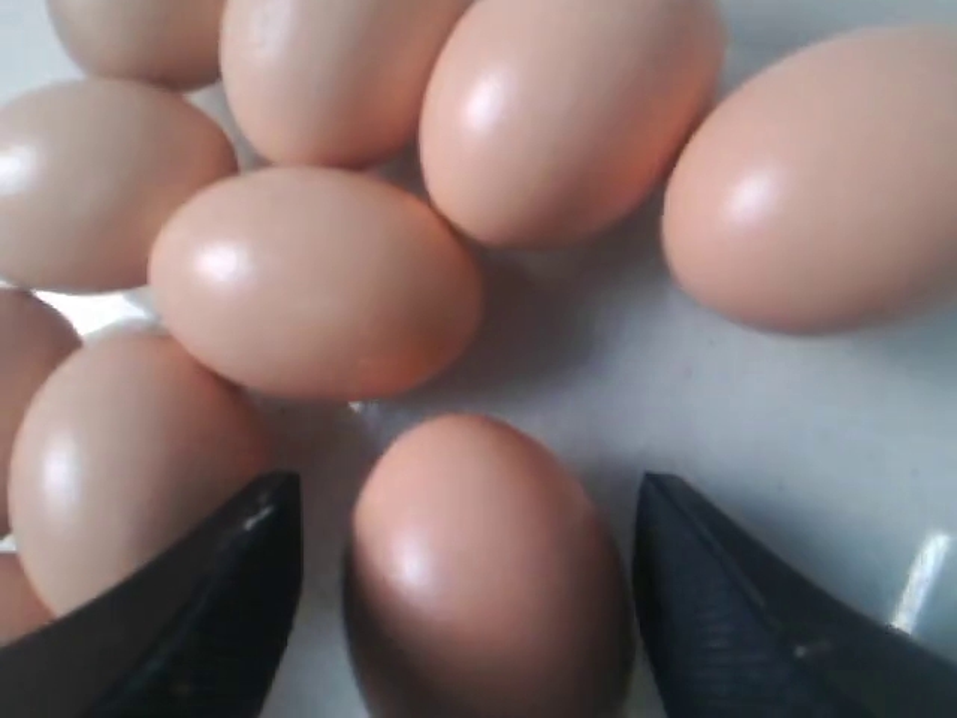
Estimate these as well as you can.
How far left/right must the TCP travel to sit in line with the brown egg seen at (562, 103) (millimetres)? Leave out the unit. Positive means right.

+13

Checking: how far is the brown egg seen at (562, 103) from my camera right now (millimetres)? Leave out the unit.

109

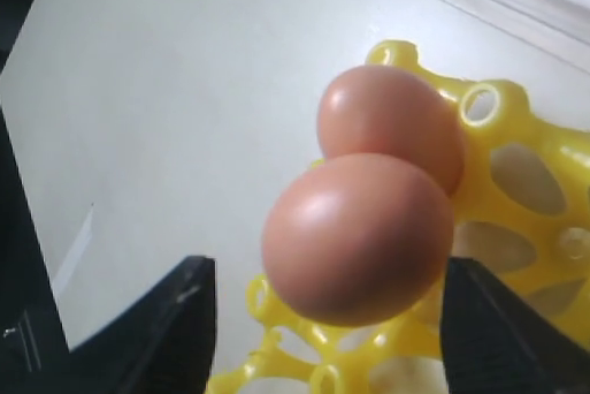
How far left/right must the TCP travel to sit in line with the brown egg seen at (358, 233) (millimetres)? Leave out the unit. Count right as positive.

+6

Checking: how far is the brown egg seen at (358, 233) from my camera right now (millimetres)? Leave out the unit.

124

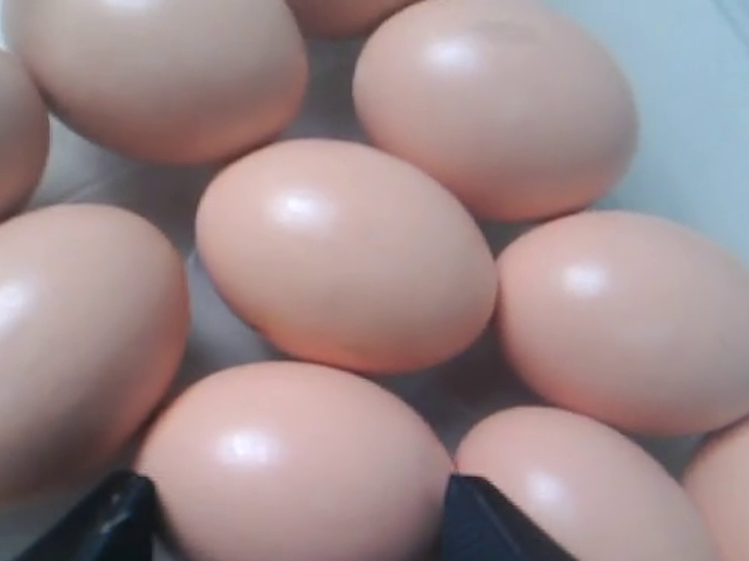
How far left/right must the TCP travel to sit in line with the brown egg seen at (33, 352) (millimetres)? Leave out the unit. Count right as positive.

-37

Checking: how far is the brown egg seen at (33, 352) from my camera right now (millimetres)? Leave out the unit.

103

